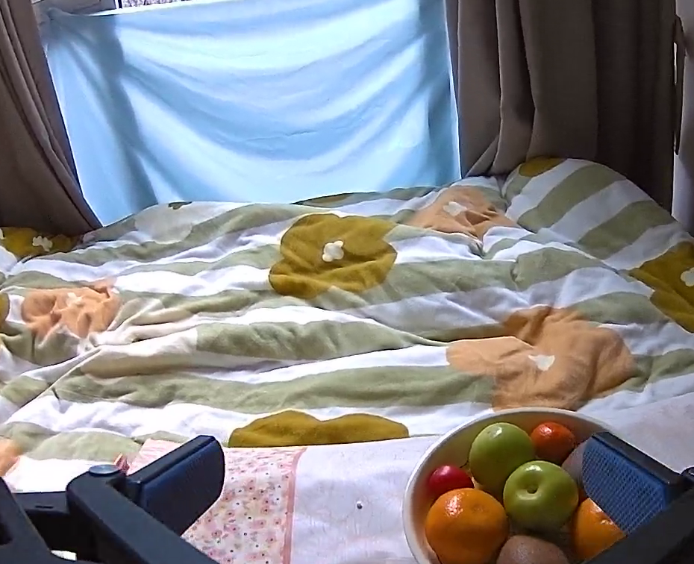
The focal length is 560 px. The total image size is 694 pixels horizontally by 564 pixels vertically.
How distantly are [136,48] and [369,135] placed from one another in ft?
2.416

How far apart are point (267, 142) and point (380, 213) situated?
48.1cm

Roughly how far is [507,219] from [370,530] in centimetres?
95.1

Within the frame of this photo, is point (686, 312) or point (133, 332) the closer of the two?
point (686, 312)

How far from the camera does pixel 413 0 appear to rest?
1.372m

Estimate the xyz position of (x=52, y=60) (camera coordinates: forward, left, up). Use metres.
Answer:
(1.409, 0.893, 0.668)

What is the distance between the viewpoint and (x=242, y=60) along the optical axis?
57.75 inches

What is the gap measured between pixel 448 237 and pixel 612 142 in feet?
2.170

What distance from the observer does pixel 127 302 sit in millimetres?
1087

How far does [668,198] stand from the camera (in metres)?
1.379

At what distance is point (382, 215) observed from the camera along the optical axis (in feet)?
4.230

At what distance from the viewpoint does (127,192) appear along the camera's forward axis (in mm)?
1644

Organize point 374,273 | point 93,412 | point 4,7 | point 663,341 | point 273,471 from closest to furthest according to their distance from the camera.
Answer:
point 273,471 < point 663,341 < point 93,412 < point 374,273 < point 4,7

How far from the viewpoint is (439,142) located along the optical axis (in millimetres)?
1578

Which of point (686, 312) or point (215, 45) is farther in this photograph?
point (215, 45)

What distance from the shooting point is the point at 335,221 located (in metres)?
1.154

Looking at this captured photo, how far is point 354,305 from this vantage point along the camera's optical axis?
3.213 ft

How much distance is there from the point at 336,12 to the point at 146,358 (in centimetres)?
103.4

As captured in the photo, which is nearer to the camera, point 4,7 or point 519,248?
point 519,248

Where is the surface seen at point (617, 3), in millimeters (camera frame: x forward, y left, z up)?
(1160, -660, 719)

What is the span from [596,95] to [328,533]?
1.237 m

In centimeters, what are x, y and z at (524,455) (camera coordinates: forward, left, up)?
(39.2, -13.3, -13.1)

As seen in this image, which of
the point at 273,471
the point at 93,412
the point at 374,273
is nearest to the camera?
the point at 273,471
